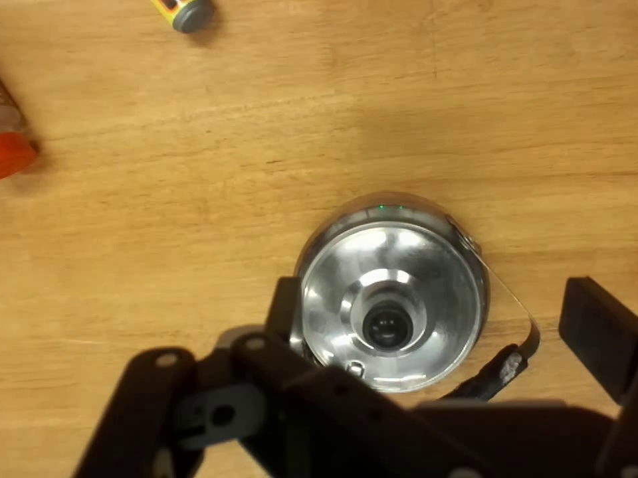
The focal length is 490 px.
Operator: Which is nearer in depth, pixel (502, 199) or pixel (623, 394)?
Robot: pixel (623, 394)
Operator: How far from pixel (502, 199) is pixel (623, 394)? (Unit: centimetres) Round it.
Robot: 20cm
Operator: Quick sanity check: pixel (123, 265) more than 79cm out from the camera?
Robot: no
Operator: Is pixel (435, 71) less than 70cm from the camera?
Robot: yes
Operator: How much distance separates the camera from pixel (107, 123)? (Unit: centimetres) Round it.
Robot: 34cm
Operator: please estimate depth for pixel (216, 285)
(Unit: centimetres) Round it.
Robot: 35cm
